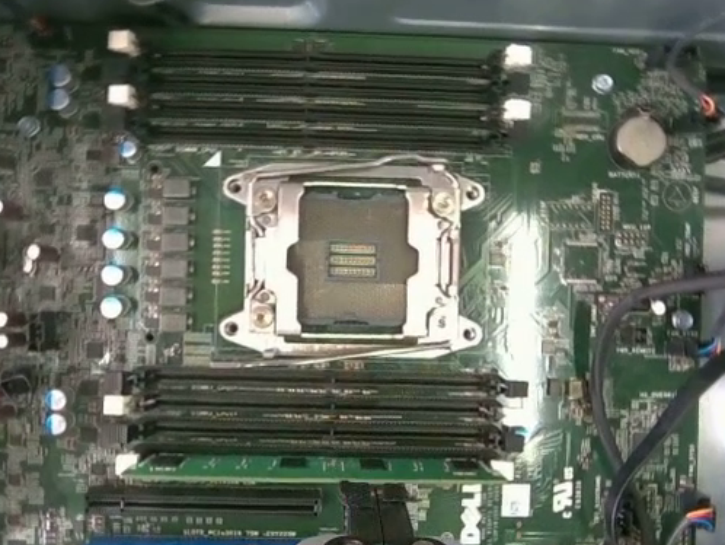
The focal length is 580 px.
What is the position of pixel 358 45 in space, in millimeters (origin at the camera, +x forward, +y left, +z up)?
(231, 2, 90)

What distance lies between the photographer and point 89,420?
0.223 m

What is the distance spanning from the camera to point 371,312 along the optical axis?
22.7 cm

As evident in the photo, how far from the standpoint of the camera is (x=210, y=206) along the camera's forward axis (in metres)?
0.228

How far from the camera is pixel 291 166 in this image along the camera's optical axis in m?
0.227

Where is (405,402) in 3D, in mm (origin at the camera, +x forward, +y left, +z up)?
(227, -17, -52)

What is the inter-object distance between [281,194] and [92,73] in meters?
0.092

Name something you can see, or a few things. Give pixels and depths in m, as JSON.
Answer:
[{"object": "motherboard", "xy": [581, 226], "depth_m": 0.236}, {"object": "silver cpu socket", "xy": [348, 260], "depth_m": 0.227}, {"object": "long thin green ram stick", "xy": [321, 467], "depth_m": 0.208}]

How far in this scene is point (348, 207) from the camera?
22.8 cm

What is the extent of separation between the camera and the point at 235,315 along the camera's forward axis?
22.6 centimetres

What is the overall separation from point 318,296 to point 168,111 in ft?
0.309

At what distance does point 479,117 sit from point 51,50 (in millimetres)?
173

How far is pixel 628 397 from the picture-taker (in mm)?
234

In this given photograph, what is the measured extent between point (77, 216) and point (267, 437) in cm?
11.6

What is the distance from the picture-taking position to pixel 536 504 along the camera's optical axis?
230 mm
